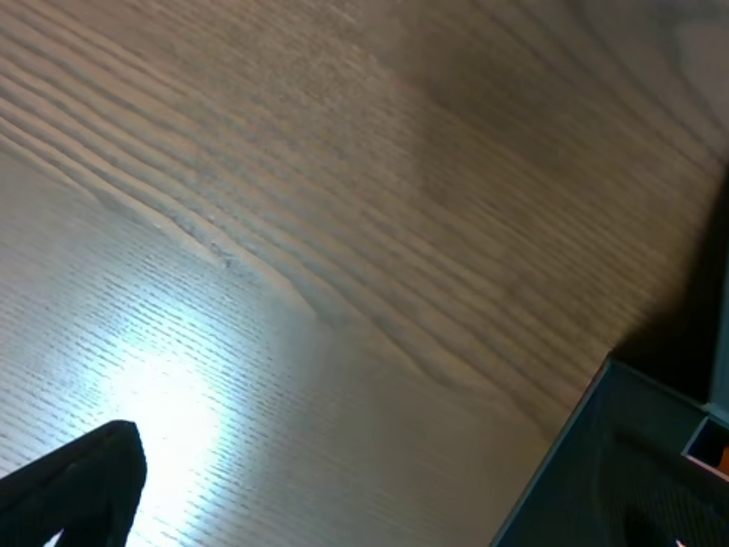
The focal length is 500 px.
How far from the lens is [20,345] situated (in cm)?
28.1

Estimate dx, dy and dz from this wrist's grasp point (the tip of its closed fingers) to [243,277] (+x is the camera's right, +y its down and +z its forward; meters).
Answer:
(-0.069, -0.032, 0.190)

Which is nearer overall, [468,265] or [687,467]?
[687,467]

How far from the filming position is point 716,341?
0.778ft

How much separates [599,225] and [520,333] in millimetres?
81

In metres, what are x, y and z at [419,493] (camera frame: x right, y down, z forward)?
(0.035, 0.140, 0.313)

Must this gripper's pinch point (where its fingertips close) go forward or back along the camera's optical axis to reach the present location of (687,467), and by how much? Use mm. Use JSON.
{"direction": "back", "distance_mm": 22}

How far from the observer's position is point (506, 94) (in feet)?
0.928

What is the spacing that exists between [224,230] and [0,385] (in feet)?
0.520

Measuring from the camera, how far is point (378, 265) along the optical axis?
0.290 metres

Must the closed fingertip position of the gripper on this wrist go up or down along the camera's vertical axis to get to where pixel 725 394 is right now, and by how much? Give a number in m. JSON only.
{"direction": "down", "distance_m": 0.022}

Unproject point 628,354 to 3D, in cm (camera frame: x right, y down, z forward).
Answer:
(16.7, 5.1, 31.1)

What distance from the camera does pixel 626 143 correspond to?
0.292m

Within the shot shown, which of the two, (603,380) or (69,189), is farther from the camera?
(603,380)

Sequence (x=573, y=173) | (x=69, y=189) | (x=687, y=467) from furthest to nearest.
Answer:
(x=573, y=173)
(x=69, y=189)
(x=687, y=467)

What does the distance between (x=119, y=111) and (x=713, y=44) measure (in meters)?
0.344

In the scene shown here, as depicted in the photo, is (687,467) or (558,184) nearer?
(687,467)

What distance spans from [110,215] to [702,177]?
0.351m

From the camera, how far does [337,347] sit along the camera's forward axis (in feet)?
0.969

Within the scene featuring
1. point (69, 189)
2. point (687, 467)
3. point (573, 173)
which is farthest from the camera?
point (573, 173)

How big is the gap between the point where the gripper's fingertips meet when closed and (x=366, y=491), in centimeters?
23.8

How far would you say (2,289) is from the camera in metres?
0.276

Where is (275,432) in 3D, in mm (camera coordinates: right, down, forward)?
(-54, 97, 300)

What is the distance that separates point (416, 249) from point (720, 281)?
0.196 metres

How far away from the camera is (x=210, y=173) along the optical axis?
27.6 centimetres

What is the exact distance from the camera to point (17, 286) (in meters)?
0.276

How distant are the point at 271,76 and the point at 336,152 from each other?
0.054 m
